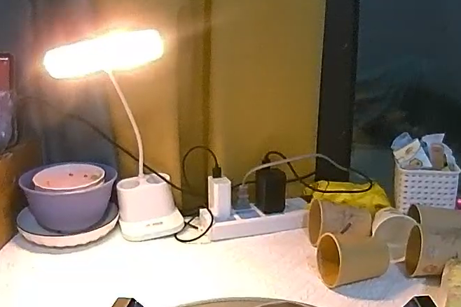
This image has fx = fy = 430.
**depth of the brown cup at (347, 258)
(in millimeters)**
I'd estimate 516 mm.

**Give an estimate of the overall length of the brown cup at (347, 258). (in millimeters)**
I'd say 97 mm.

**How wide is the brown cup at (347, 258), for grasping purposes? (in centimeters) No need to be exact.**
Around 6 cm, I'd say.

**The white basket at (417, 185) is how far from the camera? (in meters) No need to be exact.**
Somewhere near 0.64 m.

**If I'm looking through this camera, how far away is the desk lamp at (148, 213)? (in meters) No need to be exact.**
Its depth is about 0.69 m.

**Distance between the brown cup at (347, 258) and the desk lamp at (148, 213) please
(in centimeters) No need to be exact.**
That's roughly 34 cm.

